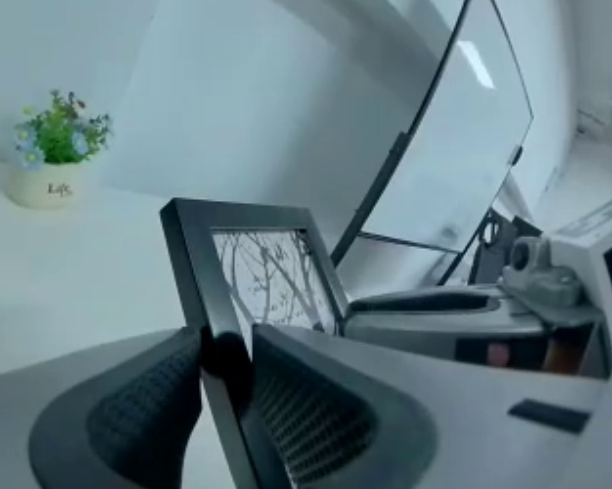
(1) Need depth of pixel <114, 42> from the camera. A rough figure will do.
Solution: 36 cm
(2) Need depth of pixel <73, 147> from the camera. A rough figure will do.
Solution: 31 cm
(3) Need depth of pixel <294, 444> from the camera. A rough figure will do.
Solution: 10 cm
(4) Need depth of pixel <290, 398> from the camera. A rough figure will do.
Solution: 10 cm
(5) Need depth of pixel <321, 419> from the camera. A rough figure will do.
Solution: 8 cm
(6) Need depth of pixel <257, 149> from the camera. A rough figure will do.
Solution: 90 cm
